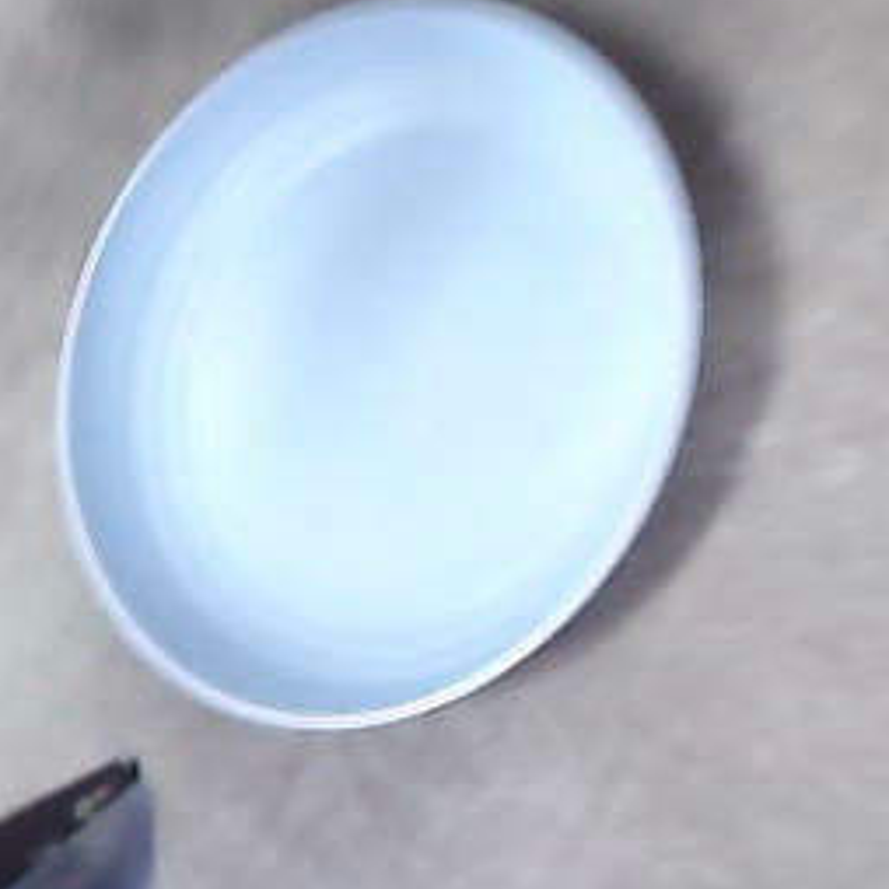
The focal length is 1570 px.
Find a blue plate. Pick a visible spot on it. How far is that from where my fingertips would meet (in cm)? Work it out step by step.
Where the fingertips would meet: at (667, 803), depth ≈ 13.4 cm
Blue plate: at (386, 327), depth ≈ 44.4 cm
Ahead = object depth - fingertip depth = 44.4 - 13.4 = 31.0 cm
Right of the fingertips ≈ -7.9 cm
Down from the fingertips ≈ -7.4 cm
Distance = √(ahead² + right² + down²) = √(31.0² + (-7.9)² + (-7.4)²) = 32.8 cm
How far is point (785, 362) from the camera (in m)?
0.396
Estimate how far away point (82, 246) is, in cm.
50.1
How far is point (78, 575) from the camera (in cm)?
47.7
